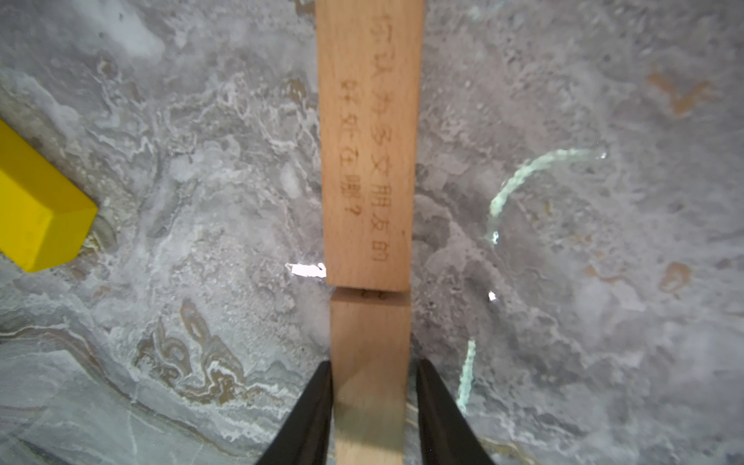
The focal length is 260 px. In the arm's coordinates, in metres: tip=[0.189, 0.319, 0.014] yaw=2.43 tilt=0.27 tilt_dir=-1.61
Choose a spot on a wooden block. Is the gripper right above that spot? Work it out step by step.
Wooden block: pixel (368, 31)
Spot straight below the gripper: (373, 376)
Offset right in the picture ≈ 0.000 m
Offset up in the picture ≈ 0.098 m
Picture right, in the arm's axes = (cos(yaw), sin(yaw)) = (cos(2.43), sin(2.43)) = (-0.757, 0.653)
Picture up, in the arm's axes = (-sin(yaw), cos(yaw)) = (-0.653, -0.757)
Move = offset right × picture right + offset up × picture up = 0.000 × (-0.757, 0.653) + 0.098 × (-0.653, -0.757) = (-0.064, -0.074) m
New position = tip + move = (0.189, 0.319) + (-0.064, -0.074) = (0.125, 0.245) m
Distance to move = √((-0.064)² + (-0.074)²) = 0.098 m
Lined up (within 0.02 m)? 0.098 ≥ 0.02, so no
